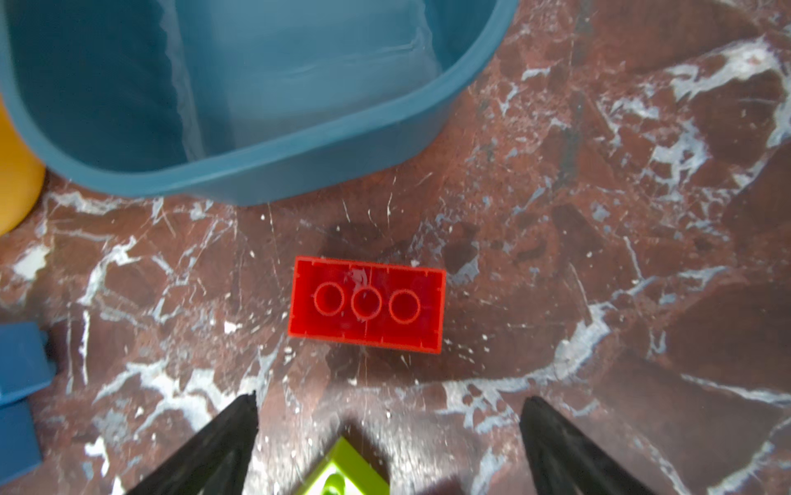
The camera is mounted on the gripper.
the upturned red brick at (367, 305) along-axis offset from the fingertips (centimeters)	3.7
